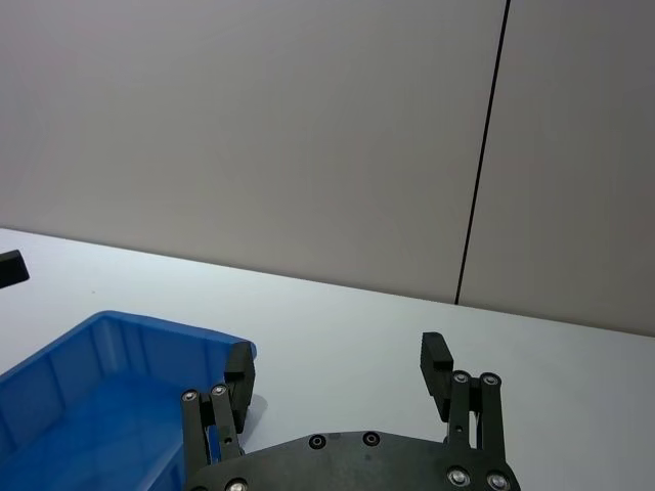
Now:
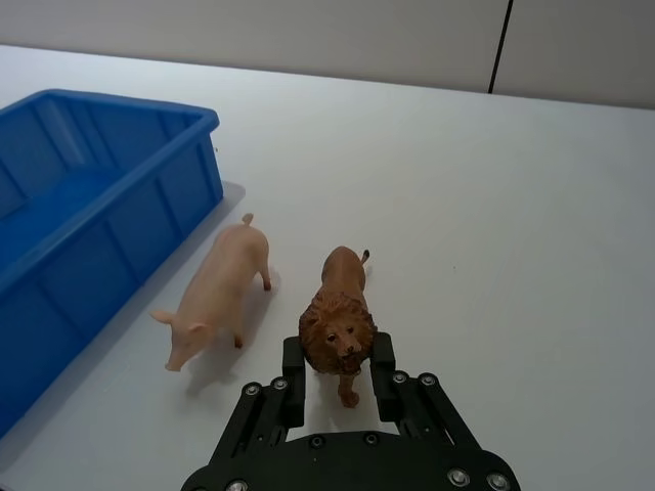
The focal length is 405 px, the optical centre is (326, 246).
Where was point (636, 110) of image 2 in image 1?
[570, 325]
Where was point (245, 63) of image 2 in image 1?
[251, 265]
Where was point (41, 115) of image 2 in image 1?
[94, 333]
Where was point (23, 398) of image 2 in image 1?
out of view
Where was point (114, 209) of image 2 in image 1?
[185, 448]
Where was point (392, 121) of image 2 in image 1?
[383, 330]
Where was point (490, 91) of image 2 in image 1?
[457, 302]
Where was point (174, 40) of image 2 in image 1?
[191, 242]
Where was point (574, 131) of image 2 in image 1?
[528, 344]
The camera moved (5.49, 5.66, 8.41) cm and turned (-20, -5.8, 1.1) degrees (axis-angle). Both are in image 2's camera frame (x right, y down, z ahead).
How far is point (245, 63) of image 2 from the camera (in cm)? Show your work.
Match in image 1: (251, 265)
Lens distortion: small
With the camera's turn undone = (251, 265) rotated by (20, 5.8, -1.1) degrees = (290, 122)
Parallax in y = 122 - 63 = 59 px
Pixels from centre = 122 - 246 = -124 px
Depth = (focal length × move down - pixels from centre × move ahead) / parallax = (405 × 5.66 - (-124) × 8.41) / 59 = (2292.3 - (-1042.84)) / 59 = 3335.14 / 59 = 56.5 cm
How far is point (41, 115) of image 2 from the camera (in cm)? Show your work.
Match in image 1: (94, 333)
Lens distortion: small
With the camera's turn undone = (94, 333) rotated by (20, 5.8, -1.1) degrees = (149, 193)
Parallax in x = 149 - 41 = 108 px
Pixels from centre = 149 - 326 = -177 px
Depth = (focal length × move right - pixels from centre × move ahead) / parallax = (405 × 5.49 - (-177) × 8.41) / 108 = (2223.45 - (-1488.57)) / 108 = 3712.02 / 108 = 34.4 cm
